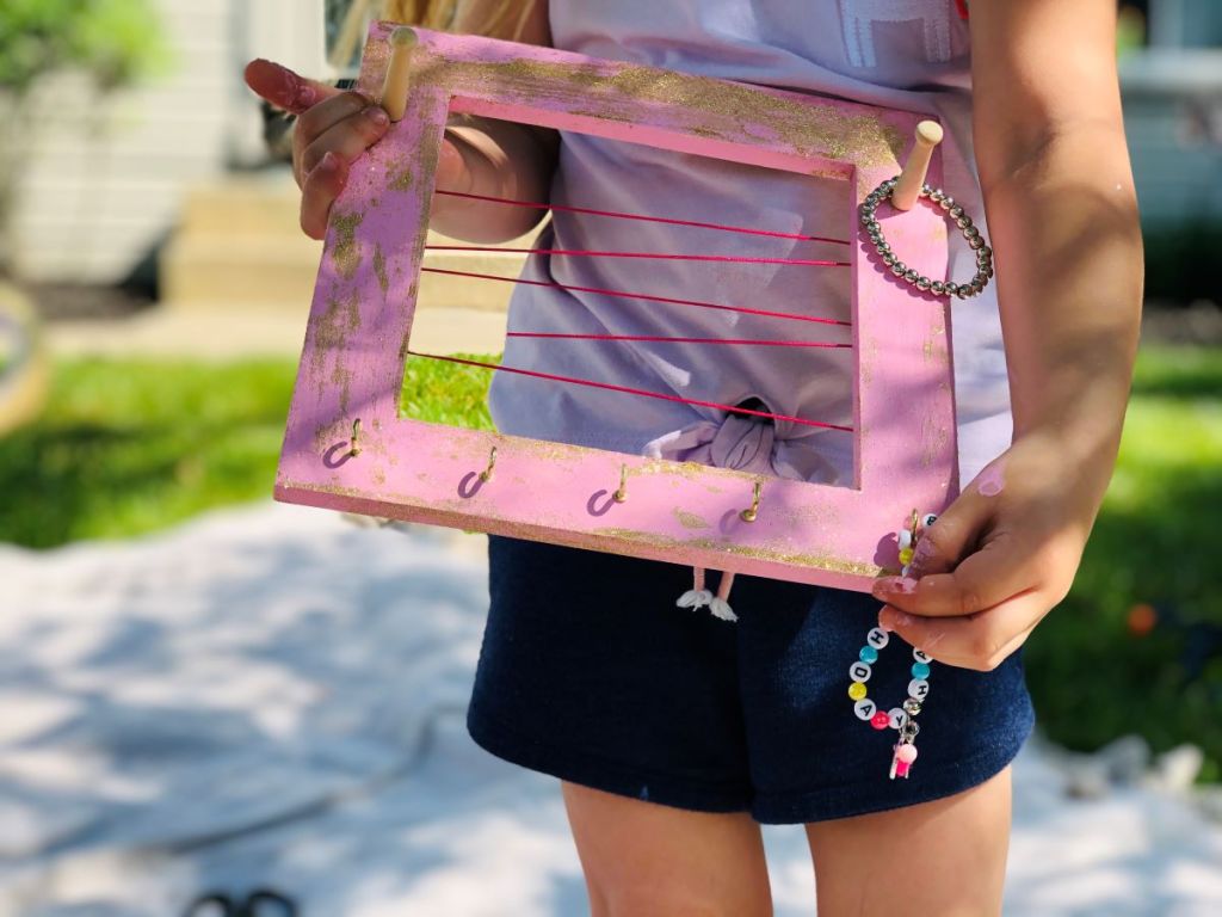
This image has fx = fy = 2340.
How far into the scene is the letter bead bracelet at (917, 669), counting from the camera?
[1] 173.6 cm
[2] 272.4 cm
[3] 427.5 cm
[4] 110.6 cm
[4] 110.6 cm
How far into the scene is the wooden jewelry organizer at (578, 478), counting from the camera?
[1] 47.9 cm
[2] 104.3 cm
[2] 104.3 cm
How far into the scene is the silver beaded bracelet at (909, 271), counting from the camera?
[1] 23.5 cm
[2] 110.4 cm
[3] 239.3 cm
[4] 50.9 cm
[2] 110.4 cm
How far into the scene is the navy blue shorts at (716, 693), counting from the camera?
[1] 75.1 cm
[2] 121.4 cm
[2] 121.4 cm
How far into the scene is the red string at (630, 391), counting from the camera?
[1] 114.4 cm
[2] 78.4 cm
[1] 114.4 cm
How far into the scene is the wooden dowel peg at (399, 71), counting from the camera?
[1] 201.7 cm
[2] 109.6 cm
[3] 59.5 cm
[2] 109.6 cm
